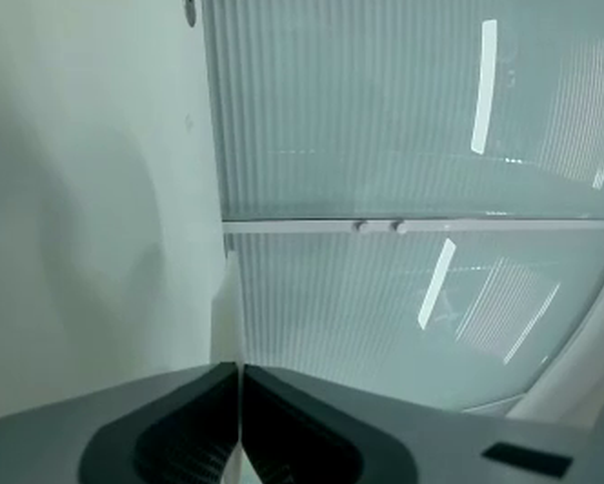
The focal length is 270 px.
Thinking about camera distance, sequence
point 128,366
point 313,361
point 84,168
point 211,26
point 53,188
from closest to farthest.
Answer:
point 53,188, point 84,168, point 128,366, point 211,26, point 313,361

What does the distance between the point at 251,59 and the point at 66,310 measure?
1.809ft

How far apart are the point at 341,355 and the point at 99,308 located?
0.934 m

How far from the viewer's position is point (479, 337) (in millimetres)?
1006

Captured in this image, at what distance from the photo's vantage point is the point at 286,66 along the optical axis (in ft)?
1.641

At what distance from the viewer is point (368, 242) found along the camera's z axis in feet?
2.401

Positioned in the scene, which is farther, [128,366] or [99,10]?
[128,366]

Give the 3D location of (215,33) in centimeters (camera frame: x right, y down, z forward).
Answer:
(-15.1, -41.4, 44.3)

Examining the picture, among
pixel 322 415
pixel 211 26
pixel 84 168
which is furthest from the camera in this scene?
pixel 211 26

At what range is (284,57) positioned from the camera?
490 millimetres

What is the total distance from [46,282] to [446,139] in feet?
2.457

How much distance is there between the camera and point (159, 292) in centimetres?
23.5

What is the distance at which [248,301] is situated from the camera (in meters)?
0.789

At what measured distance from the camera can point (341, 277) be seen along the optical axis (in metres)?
0.780

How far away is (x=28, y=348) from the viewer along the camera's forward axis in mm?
81

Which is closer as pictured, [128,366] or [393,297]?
[128,366]

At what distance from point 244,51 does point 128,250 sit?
487 millimetres

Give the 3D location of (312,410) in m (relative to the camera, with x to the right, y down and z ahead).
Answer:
(0.005, 0.048, 0.073)

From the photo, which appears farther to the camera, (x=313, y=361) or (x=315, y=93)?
(x=313, y=361)

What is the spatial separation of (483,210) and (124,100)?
2.783 feet

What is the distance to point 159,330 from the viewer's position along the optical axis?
0.756 ft

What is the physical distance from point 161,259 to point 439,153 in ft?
2.140

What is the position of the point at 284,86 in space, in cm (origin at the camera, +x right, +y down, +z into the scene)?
(-2.5, -31.8, 52.0)
